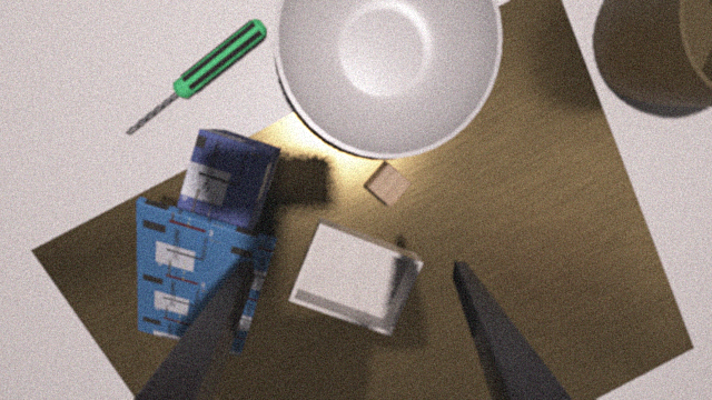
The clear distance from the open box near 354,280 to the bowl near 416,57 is 0.059 m.
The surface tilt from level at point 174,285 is 32 degrees.
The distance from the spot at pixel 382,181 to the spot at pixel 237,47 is 0.137 m.
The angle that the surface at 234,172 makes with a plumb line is 90 degrees.
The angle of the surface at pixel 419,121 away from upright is 46 degrees.
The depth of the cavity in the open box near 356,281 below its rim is 0.021 m.
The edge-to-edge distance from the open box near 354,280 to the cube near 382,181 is 0.029 m.
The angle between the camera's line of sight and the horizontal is 79 degrees.
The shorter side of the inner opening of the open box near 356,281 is 0.057 m.
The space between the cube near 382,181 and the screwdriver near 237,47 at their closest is 0.123 m.
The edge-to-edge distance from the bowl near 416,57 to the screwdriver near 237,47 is 0.023 m.
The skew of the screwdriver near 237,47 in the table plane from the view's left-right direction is 37 degrees.
